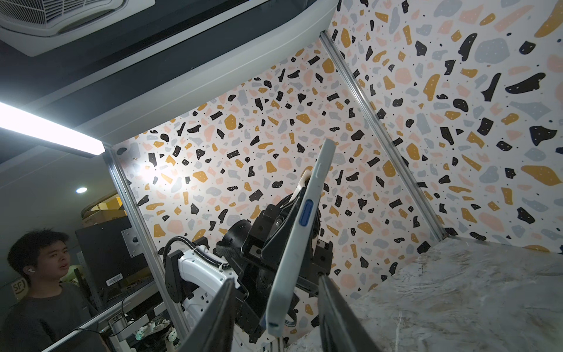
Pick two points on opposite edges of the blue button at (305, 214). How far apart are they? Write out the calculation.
Real size ≈ 1.8 cm
Opposite edges: (302, 225), (310, 199)
Size in the image = √((310 - 302)² + (225 - 199)²) = 27 px
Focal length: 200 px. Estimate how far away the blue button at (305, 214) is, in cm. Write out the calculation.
Distance from the camera = focal length × real size / size in the image = 200 × 1.8 / 27 = 13.3 cm
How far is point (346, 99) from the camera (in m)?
0.875
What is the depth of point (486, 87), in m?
0.477
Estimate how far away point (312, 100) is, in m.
0.879
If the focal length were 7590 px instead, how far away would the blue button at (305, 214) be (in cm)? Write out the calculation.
Distance from the camera = focal length × real size / size in the image = 7590 × 1.8 / 27 = 506.0 cm
